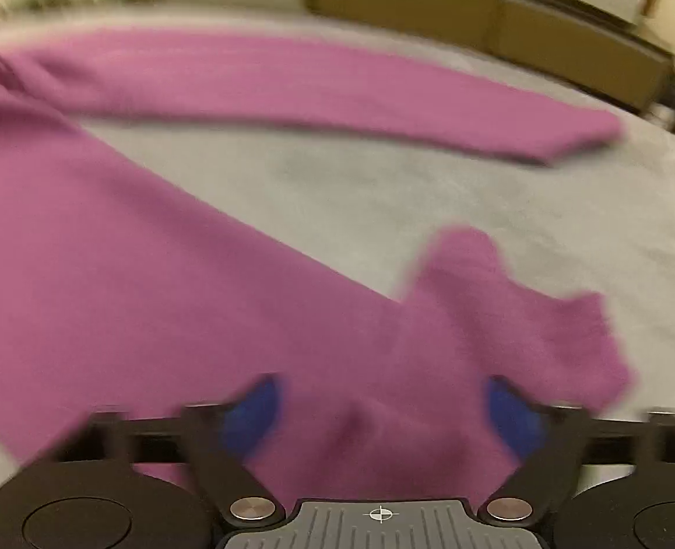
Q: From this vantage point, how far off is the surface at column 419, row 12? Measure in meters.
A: It's about 1.090 meters away.
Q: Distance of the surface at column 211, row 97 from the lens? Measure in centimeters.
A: Roughly 31.5 centimeters from the viewpoint.
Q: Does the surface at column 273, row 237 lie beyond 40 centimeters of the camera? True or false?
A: False.
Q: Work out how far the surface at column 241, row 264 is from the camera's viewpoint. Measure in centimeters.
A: 21.6 centimeters, roughly.
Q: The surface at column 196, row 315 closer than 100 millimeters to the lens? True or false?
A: False.
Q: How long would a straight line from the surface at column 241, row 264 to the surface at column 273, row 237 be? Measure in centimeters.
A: About 2.6 centimeters apart.
